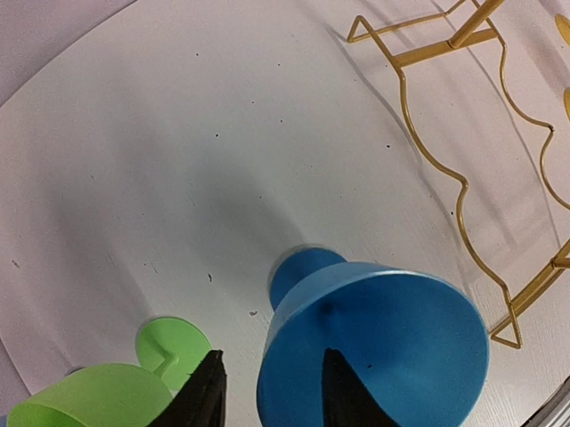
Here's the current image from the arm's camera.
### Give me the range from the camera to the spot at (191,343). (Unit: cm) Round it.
24 cm.

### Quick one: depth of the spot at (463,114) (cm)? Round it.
26 cm.

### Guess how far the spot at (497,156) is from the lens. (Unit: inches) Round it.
10 in.

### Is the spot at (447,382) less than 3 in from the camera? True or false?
False.

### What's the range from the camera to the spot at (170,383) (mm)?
237 mm.

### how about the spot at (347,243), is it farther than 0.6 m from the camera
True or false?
False.

